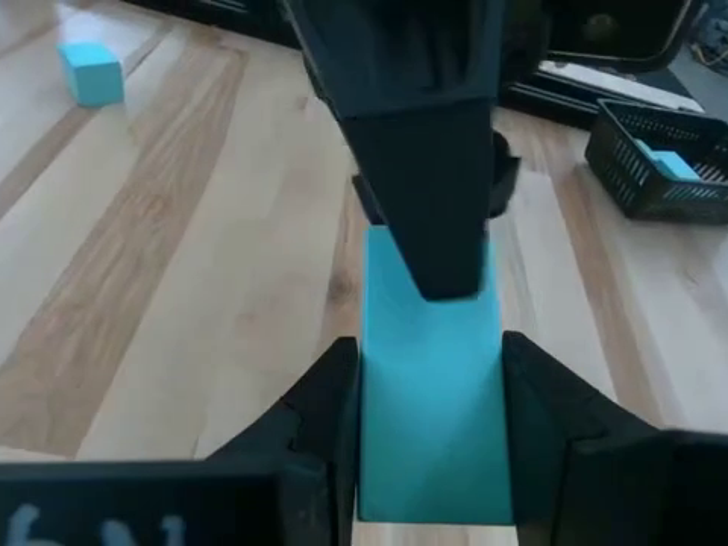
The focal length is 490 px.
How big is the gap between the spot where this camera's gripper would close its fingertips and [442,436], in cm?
1.9

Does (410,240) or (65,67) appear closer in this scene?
(410,240)

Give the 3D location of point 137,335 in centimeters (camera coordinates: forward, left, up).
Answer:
(23.5, 10.8, -3.0)

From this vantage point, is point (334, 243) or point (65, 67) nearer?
point (334, 243)

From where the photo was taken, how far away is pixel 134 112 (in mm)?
348

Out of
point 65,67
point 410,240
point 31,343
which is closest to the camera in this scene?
point 410,240

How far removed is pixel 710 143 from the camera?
0.50 metres

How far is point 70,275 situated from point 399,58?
0.748 feet

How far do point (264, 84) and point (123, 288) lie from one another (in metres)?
0.24

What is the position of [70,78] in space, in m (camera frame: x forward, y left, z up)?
(0.335, 0.200, 0.133)

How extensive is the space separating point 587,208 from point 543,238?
0.246ft

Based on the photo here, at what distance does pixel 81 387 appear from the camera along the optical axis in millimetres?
212

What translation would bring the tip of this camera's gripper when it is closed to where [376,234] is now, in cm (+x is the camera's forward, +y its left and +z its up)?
(0.4, 0.7, 2.8)

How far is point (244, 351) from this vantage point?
9.63 inches

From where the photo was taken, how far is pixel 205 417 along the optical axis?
0.713ft

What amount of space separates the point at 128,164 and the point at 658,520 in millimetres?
333

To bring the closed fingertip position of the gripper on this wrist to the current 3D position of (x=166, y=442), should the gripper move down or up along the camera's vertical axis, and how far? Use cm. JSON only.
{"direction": "down", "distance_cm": 5.2}

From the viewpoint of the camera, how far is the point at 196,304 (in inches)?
10.07

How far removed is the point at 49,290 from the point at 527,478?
0.808 feet

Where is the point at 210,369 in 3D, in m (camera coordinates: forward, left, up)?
(0.234, 0.073, -0.046)

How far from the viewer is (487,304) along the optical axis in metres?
0.11

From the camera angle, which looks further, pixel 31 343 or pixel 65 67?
pixel 65 67

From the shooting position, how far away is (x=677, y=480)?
0.130ft

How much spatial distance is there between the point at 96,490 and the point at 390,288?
3.04 inches

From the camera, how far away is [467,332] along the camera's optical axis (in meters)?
0.10

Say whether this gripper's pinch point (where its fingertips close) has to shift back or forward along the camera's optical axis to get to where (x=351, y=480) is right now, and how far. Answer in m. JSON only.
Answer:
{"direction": "back", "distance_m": 0.026}

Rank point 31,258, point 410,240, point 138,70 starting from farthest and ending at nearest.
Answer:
point 138,70, point 31,258, point 410,240
